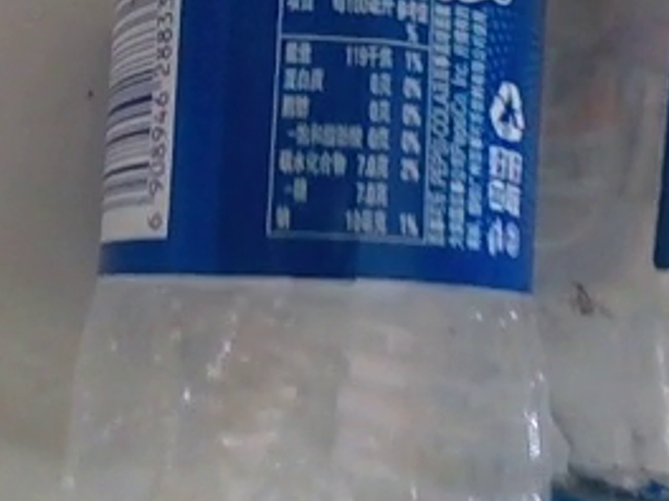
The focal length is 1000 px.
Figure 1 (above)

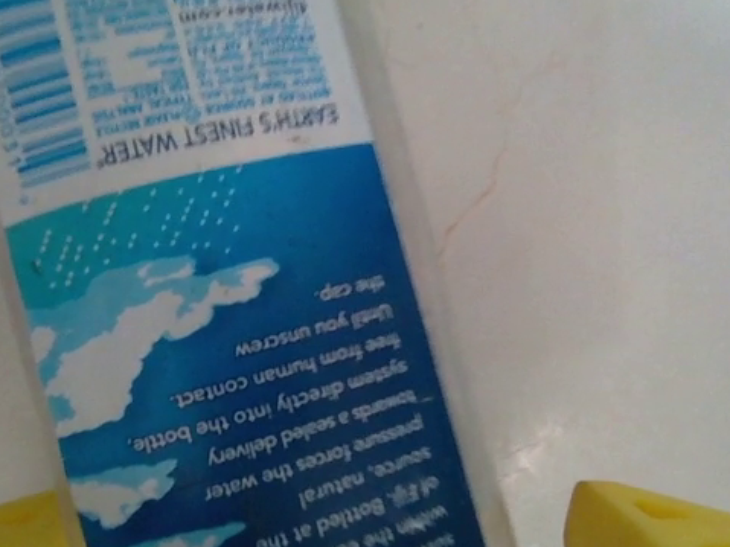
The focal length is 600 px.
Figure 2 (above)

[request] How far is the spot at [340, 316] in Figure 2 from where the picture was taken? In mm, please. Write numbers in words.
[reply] sixty-two millimetres
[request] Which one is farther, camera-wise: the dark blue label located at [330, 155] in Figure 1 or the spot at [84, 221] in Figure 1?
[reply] the spot at [84, 221] in Figure 1
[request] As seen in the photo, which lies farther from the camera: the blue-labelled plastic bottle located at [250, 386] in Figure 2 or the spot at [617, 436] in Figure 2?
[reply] the spot at [617, 436] in Figure 2
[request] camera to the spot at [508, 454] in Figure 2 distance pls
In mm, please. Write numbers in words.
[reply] one hundred twenty-one millimetres
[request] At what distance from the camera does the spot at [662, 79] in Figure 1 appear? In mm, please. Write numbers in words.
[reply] one hundred twenty-five millimetres
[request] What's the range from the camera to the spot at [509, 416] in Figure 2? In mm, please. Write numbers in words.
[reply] one hundred twenty-one millimetres
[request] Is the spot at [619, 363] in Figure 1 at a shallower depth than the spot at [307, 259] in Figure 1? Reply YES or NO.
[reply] NO
